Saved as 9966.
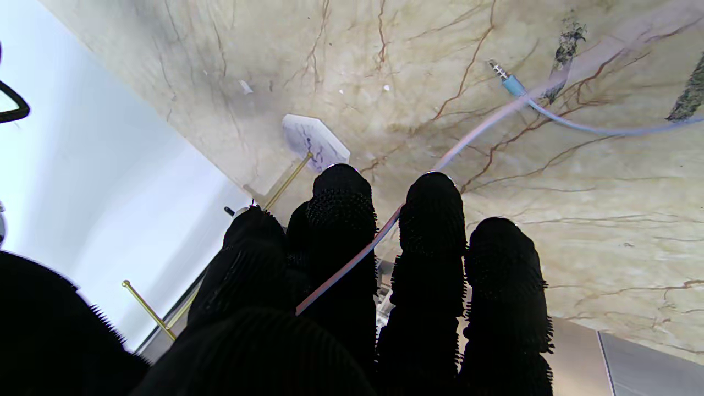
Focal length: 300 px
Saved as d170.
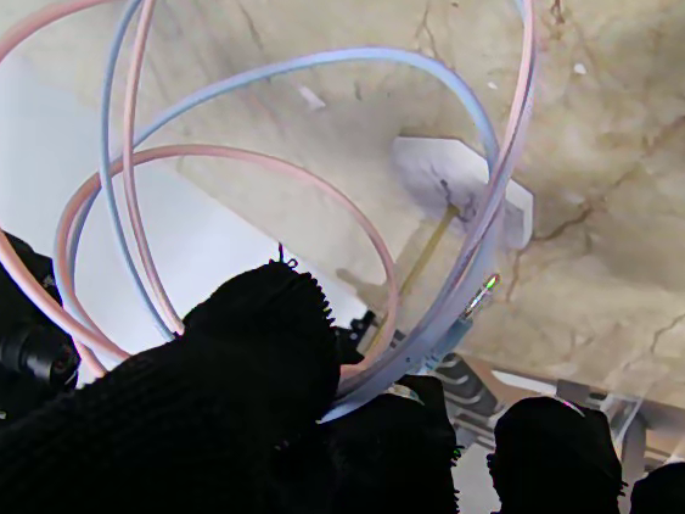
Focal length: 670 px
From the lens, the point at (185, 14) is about 434 mm away.
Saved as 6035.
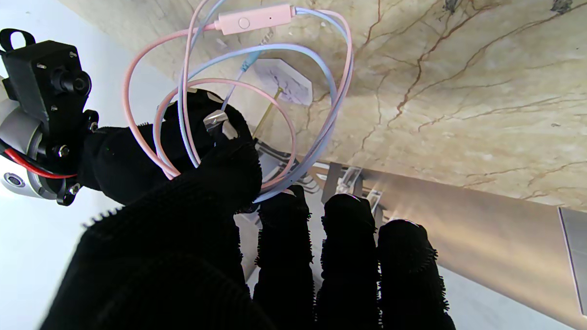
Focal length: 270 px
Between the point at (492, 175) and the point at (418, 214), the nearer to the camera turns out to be the point at (492, 175).
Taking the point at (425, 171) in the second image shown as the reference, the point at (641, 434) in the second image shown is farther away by 204 mm.
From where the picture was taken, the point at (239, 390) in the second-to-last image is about 72 mm away.
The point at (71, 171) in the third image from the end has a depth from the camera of 1187 mm.
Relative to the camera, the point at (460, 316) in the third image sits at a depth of 387 mm.
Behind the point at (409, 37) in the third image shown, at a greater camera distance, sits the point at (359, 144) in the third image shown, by 271 mm.
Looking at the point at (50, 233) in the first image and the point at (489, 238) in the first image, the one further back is the point at (50, 233) in the first image.
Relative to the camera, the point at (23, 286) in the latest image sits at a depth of 1081 mm.
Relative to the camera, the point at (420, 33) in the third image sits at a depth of 209 mm.
